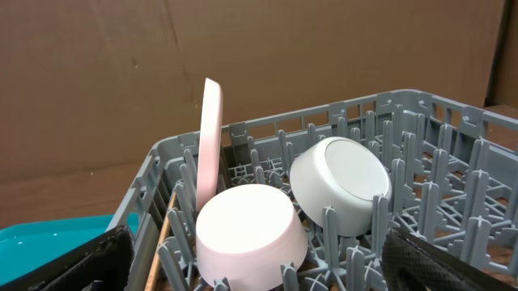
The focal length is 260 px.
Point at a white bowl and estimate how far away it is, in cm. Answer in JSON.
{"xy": [338, 176], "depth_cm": 26.6}
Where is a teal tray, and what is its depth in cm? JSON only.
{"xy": [36, 242], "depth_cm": 41.8}
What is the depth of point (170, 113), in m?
0.595
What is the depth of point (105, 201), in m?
0.507
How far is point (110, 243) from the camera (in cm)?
8.2
